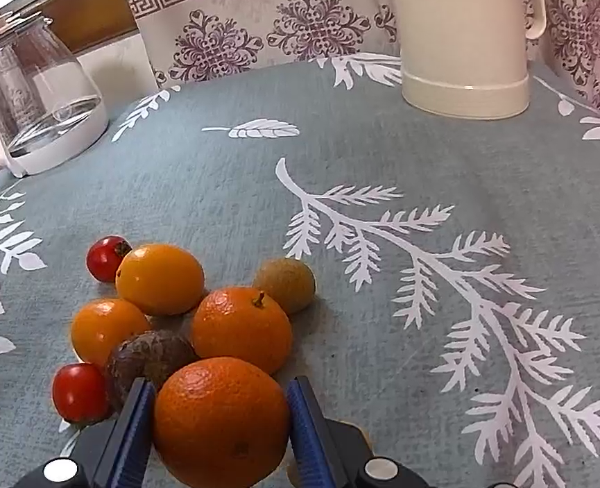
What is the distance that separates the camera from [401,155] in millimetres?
295

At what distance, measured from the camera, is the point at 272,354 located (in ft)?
0.524

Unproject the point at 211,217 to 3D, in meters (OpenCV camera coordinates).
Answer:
(-0.057, -0.018, 0.277)

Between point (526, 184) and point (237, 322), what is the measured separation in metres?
0.205

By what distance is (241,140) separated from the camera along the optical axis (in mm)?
363

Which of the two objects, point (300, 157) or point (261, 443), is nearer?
point (261, 443)

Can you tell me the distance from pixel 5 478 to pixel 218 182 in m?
0.241

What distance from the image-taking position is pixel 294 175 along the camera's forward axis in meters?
0.295

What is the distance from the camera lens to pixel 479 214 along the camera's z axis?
9.09 inches

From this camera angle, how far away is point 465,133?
1.027 ft

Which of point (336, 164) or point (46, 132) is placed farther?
point (46, 132)

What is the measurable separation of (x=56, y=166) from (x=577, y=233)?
1.740 ft

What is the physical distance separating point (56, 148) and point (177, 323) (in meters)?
0.374

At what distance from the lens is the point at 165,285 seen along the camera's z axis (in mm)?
195

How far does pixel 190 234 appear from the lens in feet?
0.873

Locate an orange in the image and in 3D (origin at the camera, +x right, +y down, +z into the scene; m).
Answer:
[222, 423], at (-0.018, 0.043, 0.095)

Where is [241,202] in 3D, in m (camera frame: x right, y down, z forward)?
(-0.038, -0.028, 0.282)

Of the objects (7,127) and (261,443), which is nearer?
(261,443)
